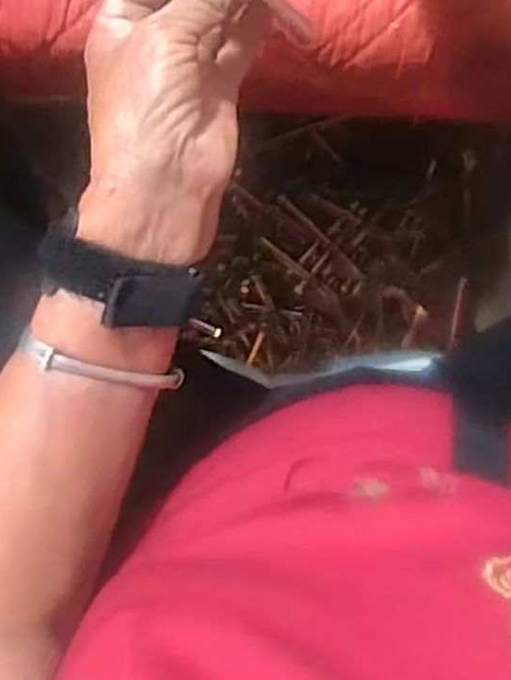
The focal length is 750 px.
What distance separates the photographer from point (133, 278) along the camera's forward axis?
30.3 centimetres

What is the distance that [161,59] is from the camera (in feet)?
0.952

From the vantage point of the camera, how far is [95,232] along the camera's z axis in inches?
11.72

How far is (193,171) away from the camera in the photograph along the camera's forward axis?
0.302m

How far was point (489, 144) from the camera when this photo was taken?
2.602ft

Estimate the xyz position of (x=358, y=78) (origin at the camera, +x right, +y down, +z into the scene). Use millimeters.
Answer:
(58, -148, 401)

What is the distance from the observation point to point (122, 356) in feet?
1.050

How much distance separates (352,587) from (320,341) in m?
0.491

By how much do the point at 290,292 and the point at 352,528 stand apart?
0.438 meters

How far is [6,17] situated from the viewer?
0.376m

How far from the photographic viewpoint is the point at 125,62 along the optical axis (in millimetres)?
294

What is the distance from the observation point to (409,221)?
2.441ft

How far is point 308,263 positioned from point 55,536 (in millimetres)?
448

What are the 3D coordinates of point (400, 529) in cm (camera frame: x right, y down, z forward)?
(6.0, 7.4, 32.1)

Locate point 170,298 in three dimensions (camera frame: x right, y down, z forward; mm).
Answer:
(-35, -19, 316)
